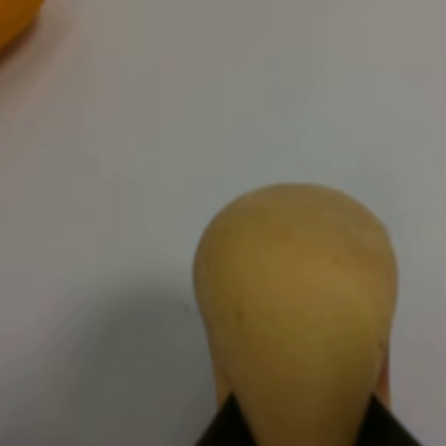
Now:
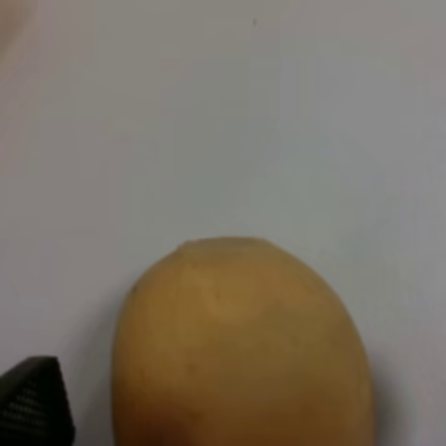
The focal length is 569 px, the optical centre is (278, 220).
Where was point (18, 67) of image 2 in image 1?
[51, 77]
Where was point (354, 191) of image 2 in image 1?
[323, 177]
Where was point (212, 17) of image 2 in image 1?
[209, 35]
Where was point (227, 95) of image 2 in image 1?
[222, 100]
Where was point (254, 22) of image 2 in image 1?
[243, 39]
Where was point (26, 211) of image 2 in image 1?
[62, 195]
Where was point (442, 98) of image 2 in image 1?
[394, 102]
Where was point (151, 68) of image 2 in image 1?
[159, 77]
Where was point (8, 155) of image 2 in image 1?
[46, 149]
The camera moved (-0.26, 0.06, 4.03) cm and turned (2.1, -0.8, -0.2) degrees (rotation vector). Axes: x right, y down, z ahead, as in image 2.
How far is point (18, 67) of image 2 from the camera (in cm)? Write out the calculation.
Same point in image 1: (51, 77)
Lens distortion: small
With the camera's turn undone = (51, 77) rotated by (-2.1, 0.8, 0.2) degrees = (62, 99)
Parallax in x = 62 - 18 = 44 px
Pixels from centre = 62 - 278 = -216 px
Depth = (focal length * move right - pixels from centre * move ahead) / parallax = (569 * (-0.26) - (-216) * 4.03) / 44 = (-147.94 - (-870.48)) / 44 = 722.54 / 44 = 16.4 cm
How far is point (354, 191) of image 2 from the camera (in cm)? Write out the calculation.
Same point in image 1: (323, 177)
Lens distortion: small
With the camera's turn undone = (323, 177) rotated by (-2.1, 0.8, 0.2) degrees = (331, 198)
Parallax in x = 331 - 354 = -23 px
Pixels from centre = 331 - 278 = 53 px
Depth = (focal length * move right - pixels from centre * move ahead) / parallax = (569 * (-0.26) - 53 * 4.03) / (-23) = (-147.94 - 213.59) / (-23) = -361.53 / (-23) = 15.7 cm
